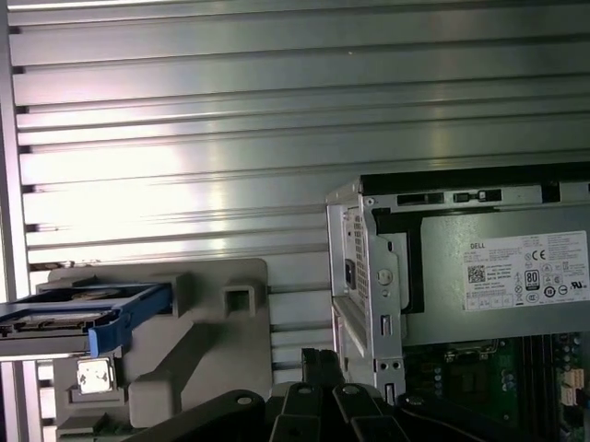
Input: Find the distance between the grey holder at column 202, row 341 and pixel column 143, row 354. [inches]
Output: 2.6 in
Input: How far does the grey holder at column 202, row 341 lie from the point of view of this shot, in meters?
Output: 0.346 m
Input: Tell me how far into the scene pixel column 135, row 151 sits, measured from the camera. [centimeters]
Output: 36.6 cm
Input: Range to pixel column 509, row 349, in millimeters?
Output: 360 mm
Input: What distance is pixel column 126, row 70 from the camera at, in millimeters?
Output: 365 mm
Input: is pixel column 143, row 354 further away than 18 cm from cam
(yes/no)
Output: yes
